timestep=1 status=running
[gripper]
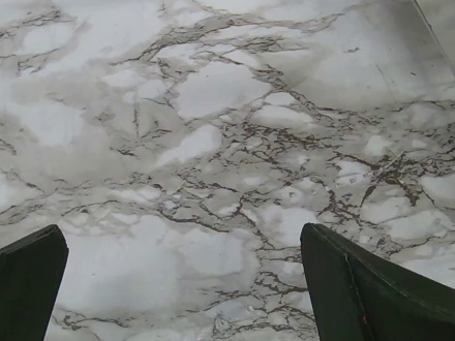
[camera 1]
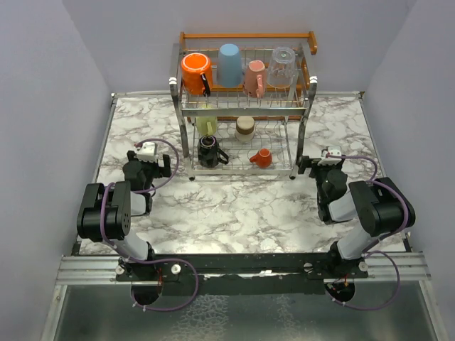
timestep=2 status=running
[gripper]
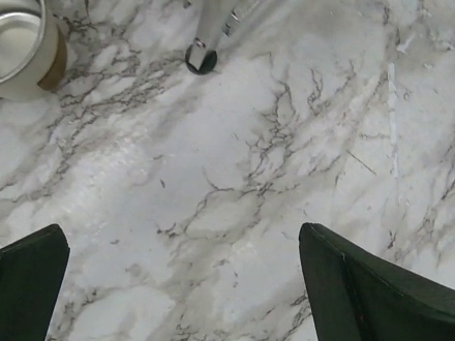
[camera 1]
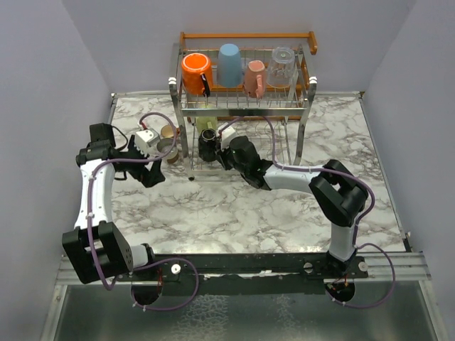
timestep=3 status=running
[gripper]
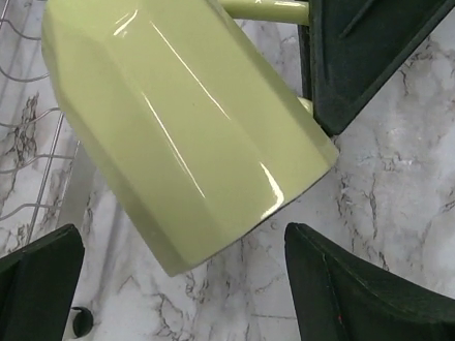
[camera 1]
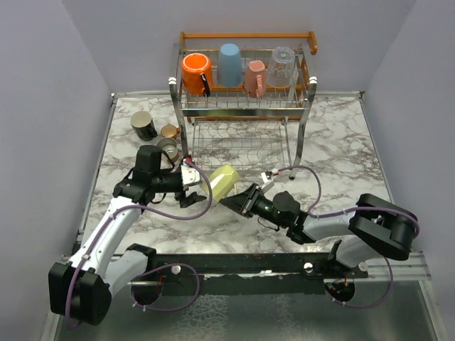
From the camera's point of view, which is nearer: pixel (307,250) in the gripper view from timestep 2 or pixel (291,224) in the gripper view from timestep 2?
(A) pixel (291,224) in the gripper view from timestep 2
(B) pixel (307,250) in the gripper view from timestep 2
B

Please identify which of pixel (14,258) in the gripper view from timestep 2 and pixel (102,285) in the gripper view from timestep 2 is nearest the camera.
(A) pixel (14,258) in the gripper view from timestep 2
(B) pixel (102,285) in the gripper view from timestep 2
A

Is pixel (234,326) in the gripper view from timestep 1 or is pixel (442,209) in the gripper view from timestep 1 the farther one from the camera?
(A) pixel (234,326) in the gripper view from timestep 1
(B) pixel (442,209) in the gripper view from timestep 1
B

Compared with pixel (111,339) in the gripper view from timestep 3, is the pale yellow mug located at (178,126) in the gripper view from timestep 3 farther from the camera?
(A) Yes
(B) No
B

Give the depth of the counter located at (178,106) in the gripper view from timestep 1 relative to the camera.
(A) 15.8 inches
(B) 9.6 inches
B

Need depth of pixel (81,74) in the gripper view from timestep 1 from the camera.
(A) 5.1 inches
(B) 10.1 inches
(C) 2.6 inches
B

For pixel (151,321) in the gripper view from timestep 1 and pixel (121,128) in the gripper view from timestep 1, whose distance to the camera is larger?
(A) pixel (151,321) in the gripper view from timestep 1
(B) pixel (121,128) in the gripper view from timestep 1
B

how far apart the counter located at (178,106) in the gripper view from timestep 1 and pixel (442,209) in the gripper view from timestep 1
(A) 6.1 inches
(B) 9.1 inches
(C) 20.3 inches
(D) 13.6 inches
A

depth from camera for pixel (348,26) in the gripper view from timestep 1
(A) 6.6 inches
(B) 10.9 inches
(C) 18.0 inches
B

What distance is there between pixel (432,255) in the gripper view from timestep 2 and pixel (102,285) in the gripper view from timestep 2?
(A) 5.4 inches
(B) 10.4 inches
B

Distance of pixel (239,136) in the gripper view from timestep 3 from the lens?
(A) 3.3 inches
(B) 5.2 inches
B

